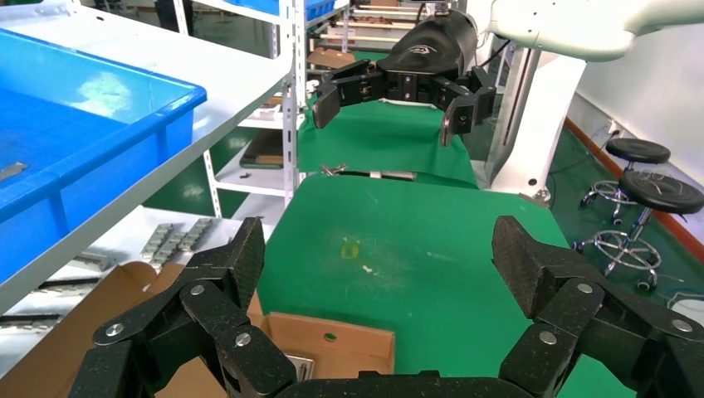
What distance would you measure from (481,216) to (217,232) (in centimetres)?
62.0

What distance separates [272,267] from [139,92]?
13.72 inches

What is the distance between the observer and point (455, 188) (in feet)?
2.888

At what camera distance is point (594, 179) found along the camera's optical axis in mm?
2618

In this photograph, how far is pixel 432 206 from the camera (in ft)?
2.670

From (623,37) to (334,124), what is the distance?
3.039 feet

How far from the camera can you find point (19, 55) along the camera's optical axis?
1.379ft

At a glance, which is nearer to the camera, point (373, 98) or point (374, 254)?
point (373, 98)

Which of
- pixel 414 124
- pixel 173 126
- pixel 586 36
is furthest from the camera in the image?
pixel 414 124

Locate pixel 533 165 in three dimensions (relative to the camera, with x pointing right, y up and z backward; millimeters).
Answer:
(913, 193, -1820)

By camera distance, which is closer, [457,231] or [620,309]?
[620,309]

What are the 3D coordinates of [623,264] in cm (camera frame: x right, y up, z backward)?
(132.9, -30.3, -176.2)

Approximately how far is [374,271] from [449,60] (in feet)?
1.333

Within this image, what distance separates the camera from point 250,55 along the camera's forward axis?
69.0 centimetres

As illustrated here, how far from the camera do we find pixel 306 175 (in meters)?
1.435

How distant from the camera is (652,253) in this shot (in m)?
1.843

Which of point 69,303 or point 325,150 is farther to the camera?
point 325,150

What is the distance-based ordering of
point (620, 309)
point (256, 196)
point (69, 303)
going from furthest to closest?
1. point (256, 196)
2. point (69, 303)
3. point (620, 309)

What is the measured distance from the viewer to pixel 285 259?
659mm

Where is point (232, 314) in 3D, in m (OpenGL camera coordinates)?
(-0.032, -0.030, -0.096)

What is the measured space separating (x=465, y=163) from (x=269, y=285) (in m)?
0.911

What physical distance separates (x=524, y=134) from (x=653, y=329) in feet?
6.099

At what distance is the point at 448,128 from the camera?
0.256 metres
